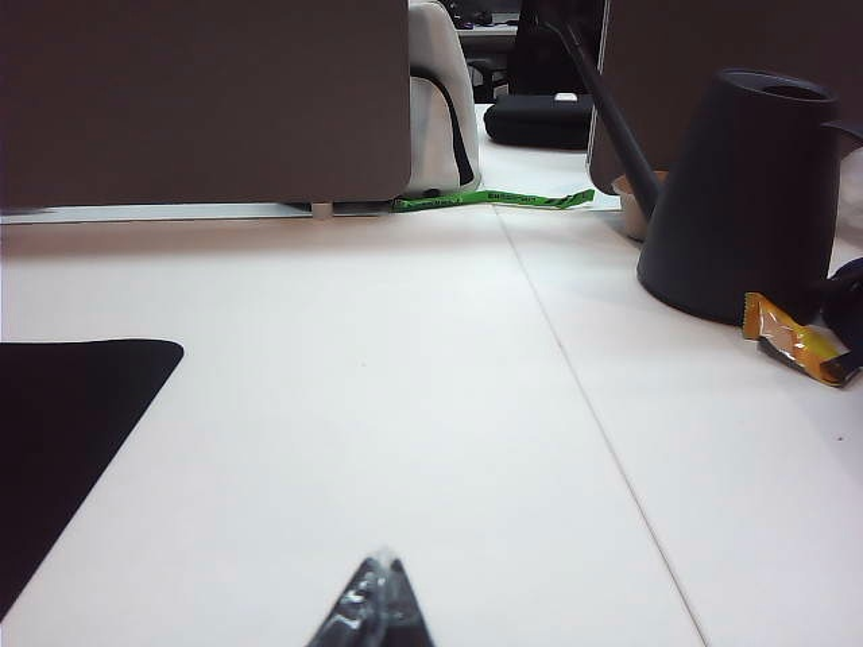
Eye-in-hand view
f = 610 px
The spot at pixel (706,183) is 10 centimetres above the tabletop.
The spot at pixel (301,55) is 17 centimetres above the tabletop.
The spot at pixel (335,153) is 7 centimetres above the tabletop.
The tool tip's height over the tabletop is 15 centimetres.
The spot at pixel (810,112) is 16 centimetres above the tabletop.
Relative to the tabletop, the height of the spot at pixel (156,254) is 0 centimetres.
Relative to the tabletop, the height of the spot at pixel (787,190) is 10 centimetres.
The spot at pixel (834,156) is 13 centimetres above the tabletop.
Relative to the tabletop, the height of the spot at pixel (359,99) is 13 centimetres.
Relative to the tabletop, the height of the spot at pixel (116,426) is 0 centimetres.
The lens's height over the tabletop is 23 centimetres.
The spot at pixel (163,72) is 15 centimetres above the tabletop.
